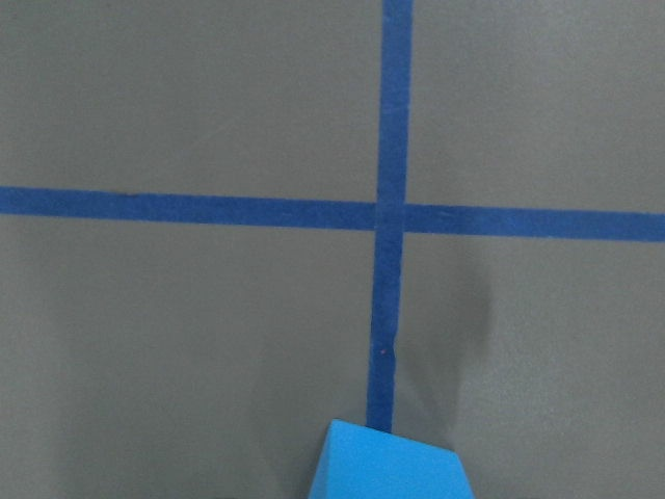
Q1. Tell me the distance from the camera to pixel (240, 59).
A: 16.6cm
B: 33.2cm
A1. A: 16.6cm

Q2. Tell me the distance from the camera to pixel (535, 18).
A: 15.9cm
B: 7.3cm
A2. A: 15.9cm

Q3. Tell me the distance from the camera to pixel (422, 293).
A: 11.8cm
B: 7.9cm
C: 17.4cm
A3. C: 17.4cm

Q4. Tell me the distance from the camera to pixel (504, 386).
A: 62.9cm
B: 17.8cm
C: 41.3cm
D: 27.1cm
A4. B: 17.8cm

